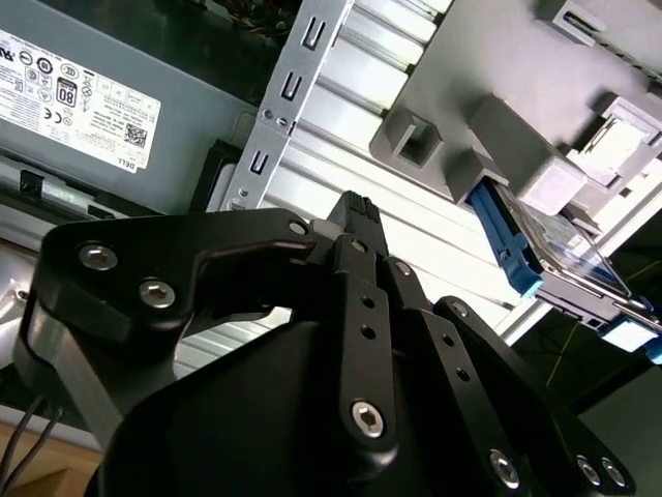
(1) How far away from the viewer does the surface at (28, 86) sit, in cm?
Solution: 18.9
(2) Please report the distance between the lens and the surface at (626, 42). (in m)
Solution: 0.294
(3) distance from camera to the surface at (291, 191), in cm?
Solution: 38.7
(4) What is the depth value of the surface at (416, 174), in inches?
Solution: 14.4
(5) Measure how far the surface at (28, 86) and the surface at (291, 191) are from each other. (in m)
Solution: 0.225
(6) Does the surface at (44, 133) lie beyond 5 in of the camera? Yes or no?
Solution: yes
